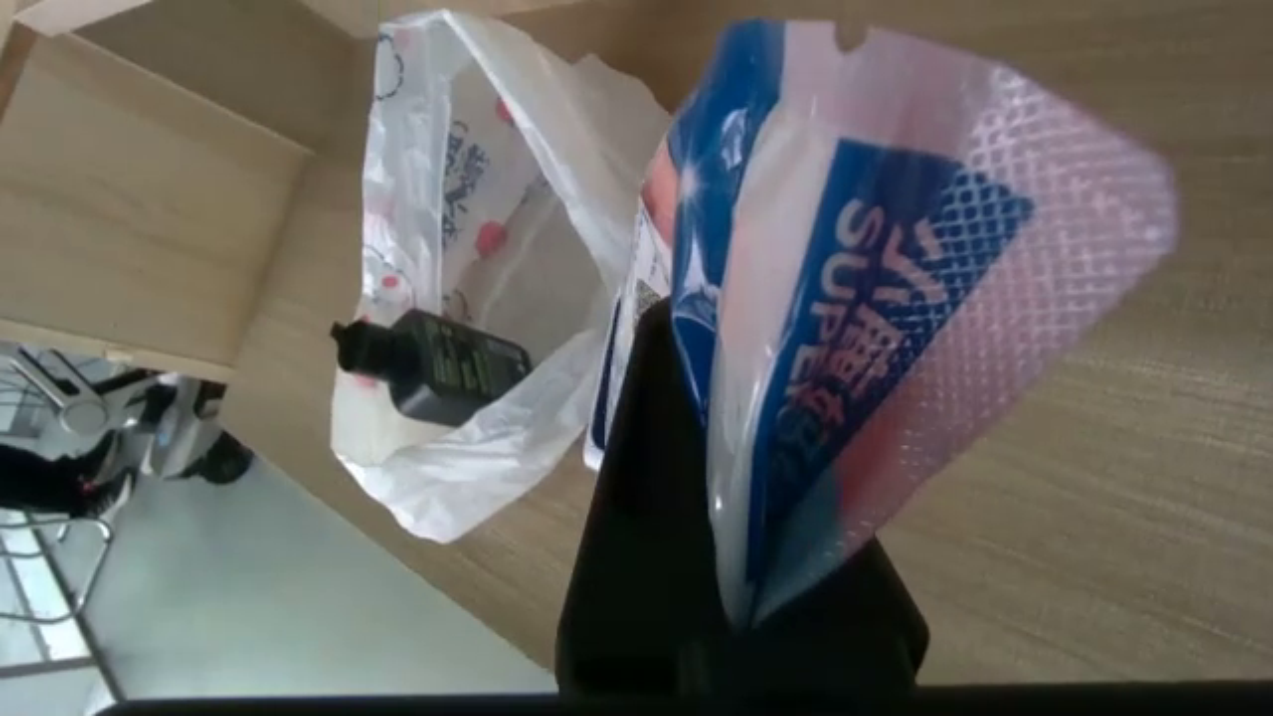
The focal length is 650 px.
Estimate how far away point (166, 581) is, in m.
2.24
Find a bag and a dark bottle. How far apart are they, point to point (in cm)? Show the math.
Bag: at (528, 239), depth ~ 50.4 cm
Dark bottle: at (448, 366), depth ~ 39.8 cm
Difference across the image ~ 10.2 cm
Depth difference = 50.4 - 39.8 = 10.6 cm
Straight-line distance = sqrt(difference across the image**2 + depth difference**2) = sqrt(10.2**2 + 10.6**2) = 14.7 cm
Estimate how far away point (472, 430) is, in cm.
37.7
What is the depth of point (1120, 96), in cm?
30.1
